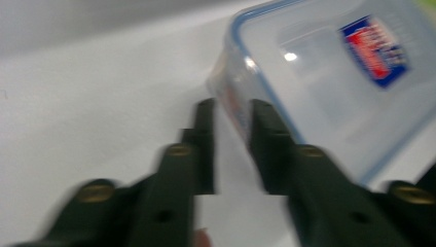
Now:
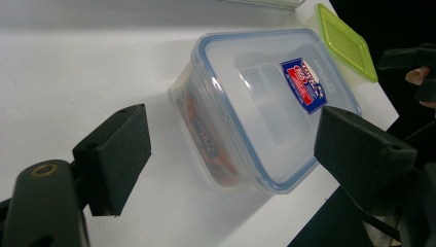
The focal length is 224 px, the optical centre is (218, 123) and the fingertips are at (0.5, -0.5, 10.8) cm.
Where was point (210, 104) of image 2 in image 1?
[250, 92]
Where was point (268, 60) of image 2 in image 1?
[321, 27]
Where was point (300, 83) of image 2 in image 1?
[368, 51]
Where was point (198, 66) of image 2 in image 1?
[234, 52]
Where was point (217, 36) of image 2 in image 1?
[253, 11]
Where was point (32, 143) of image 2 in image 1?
[82, 155]
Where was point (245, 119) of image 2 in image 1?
[290, 102]
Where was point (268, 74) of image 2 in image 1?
[320, 45]
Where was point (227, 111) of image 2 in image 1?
[268, 96]
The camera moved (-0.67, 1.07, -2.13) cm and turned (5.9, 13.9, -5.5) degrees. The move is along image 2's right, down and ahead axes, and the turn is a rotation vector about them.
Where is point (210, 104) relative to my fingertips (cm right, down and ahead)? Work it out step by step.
Match in image 1: (250, 92)
Lens distortion: small
Without the rotation = (250, 92) rotated by (-5.9, -13.9, 5.5) degrees = (197, 116)
Disparity in x = 197 - 210 = -13 px
Pixels from centre = 197 - 218 = -21 px
Depth = (focal length * move right - pixels from centre * move ahead) / disparity = (224 * (-0.67) - (-21) * (-2.13)) / (-13) = (-150.08 - 44.73) / (-13) = -194.81 / (-13) = 15.0 cm
Right of the camera = (x - centre x) * depth / focal length = (210 - 218) * 15.0 / 224 = -0.5 cm
Down from the camera = (y - centre y) * depth / focal length = (104 - 123) * 15.0 / 224 = -1.3 cm
Offset = (right, down, depth) - fingertips = (-0.5, -1.3, 15.0) - (0.5, -0.5, 10.8) = (-1.0, -0.8, 4.2) cm
Between the fingers? no
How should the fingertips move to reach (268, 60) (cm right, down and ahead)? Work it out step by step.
Match in image 1: (321, 27)
Lens distortion: small
Without the rotation = (321, 27) rotated by (-5.9, -13.9, 5.5) degrees = (265, 66)
Disparity in y = 66 - 60 = 6 px, too small to triangulate
Depth by eye: about 18.5 cm
Right of the camera = (x - centre x) * depth / focal length = (268 - 218) * 18.5 / 224 = 4.1 cm
Down from the camera = (y - centre y) * depth / focal length = (60 - 123) * 18.5 / 224 = -5.2 cm
Offset = (right, down, depth) - fingertips = (4.1, -5.2, 18.5) - (0.5, -0.5, 10.8) = (3.6, -4.7, 7.7) cm
Between the fingers? no
